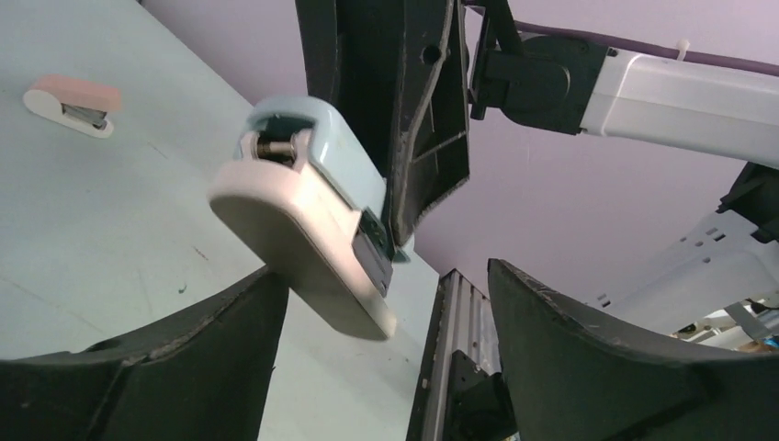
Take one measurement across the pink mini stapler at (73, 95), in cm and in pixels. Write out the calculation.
Actual size ~ 4.4 cm
Opposite edges: (64, 125), (78, 79)
Size in pixels = sqrt((78 - 64)**2 + (125 - 79)**2) = 48 px
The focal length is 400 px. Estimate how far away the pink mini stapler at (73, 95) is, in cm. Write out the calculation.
Depth = focal length * actual size / size in pixels = 400 * 4.4 / 48 = 36.7 cm
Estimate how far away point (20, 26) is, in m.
0.41
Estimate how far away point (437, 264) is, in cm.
74.5
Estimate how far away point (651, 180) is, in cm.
61.7
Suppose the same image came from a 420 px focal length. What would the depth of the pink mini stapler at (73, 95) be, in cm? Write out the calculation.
Depth = focal length * actual size / size in pixels = 420 * 4.4 / 48 = 38.5 cm
